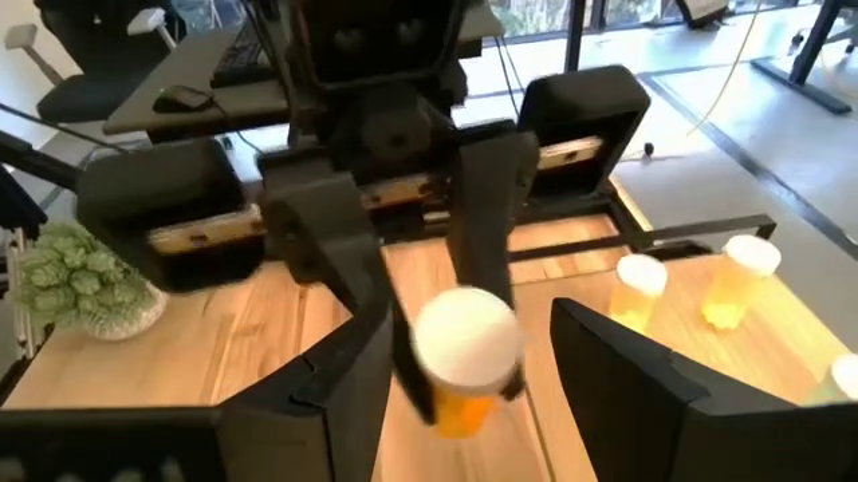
- the white cap at (x=465, y=335)_width: 1.0 inches.
- the white cap at (x=465, y=335) camera range: 4.3 inches.
